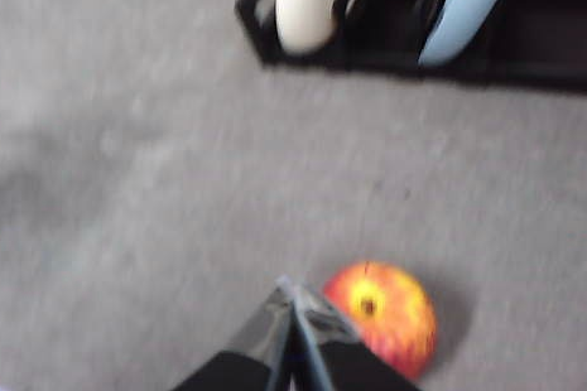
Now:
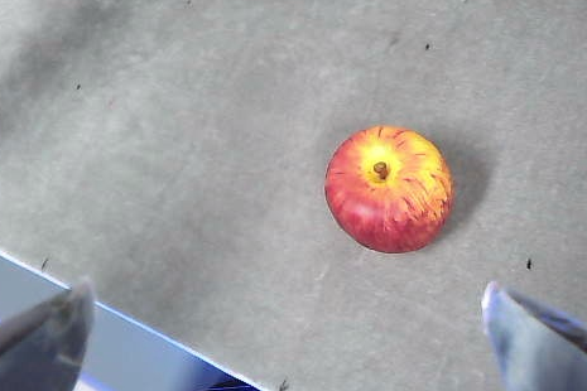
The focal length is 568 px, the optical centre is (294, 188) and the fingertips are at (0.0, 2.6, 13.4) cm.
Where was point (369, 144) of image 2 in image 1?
[356, 280]
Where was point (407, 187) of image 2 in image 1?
[393, 322]
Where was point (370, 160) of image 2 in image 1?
[357, 296]
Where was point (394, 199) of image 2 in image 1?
[381, 333]
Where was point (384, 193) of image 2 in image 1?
[372, 327]
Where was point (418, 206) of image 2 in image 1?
[404, 341]
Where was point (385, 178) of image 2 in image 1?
[372, 313]
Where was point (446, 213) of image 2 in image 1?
[431, 349]
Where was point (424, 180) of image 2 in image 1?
[410, 317]
